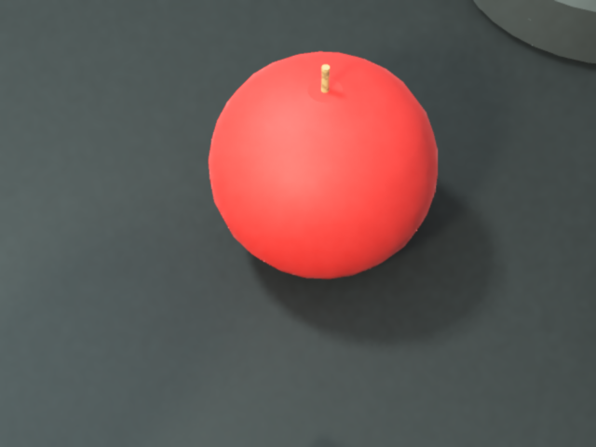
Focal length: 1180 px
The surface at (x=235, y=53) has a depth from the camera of 19.7 inches.
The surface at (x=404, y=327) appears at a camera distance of 16.3 inches.
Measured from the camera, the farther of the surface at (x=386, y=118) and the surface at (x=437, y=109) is the surface at (x=437, y=109).
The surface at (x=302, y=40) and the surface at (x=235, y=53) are 1.2 inches apart.
